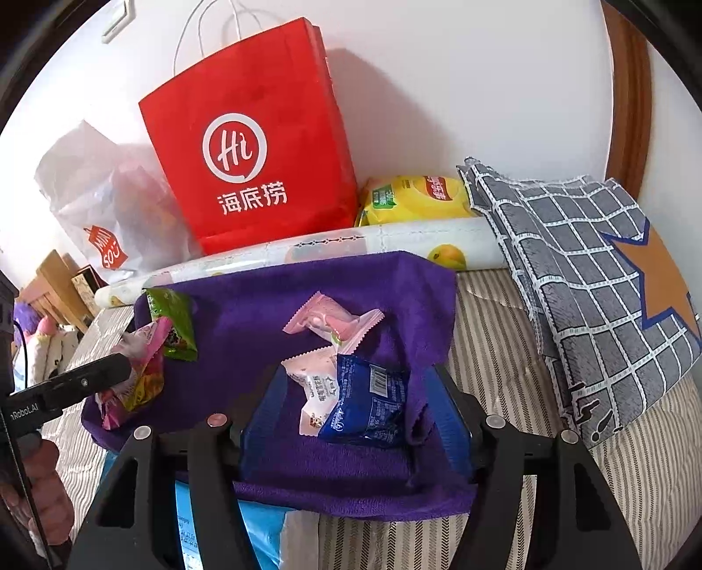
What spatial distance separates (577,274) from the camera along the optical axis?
18.5 cm

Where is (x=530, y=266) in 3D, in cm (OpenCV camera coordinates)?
(13.2, -2.4, 17.3)

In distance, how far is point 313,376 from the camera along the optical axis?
17.7 centimetres

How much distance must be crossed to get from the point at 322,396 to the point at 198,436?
0.108 metres

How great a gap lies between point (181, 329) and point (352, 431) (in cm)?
20.3

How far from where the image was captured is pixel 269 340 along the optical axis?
231 millimetres

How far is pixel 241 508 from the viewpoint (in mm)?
89

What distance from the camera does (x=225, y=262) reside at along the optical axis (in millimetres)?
278

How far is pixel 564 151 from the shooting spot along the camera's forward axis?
28.1 cm

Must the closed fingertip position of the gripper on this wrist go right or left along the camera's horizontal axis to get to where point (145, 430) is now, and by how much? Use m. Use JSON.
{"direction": "left", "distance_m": 0.068}

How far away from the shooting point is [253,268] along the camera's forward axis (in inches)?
10.48

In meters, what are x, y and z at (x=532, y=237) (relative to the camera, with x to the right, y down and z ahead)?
(0.143, -0.049, 0.182)

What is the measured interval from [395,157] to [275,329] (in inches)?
10.92

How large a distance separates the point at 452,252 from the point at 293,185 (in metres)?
0.177

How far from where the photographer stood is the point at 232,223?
30.7 cm

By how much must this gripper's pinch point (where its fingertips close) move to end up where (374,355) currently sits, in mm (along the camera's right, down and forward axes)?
(13, 6, 71)

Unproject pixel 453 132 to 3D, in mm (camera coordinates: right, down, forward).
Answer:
(133, -228, 303)

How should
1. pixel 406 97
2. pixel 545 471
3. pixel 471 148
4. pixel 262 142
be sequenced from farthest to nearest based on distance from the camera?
1. pixel 471 148
2. pixel 406 97
3. pixel 262 142
4. pixel 545 471

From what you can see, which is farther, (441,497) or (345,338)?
(345,338)

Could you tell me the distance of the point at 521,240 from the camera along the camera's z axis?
183 millimetres

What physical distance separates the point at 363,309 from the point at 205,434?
0.182m

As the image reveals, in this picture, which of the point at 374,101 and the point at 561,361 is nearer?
the point at 561,361

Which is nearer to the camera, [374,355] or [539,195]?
[374,355]

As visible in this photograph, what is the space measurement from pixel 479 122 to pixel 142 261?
52.3cm

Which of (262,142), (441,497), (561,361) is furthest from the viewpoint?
(262,142)

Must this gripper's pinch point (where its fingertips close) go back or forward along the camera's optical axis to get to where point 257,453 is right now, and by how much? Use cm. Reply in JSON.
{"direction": "back", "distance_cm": 6.0}

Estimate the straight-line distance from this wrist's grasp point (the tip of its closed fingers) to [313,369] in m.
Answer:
0.063
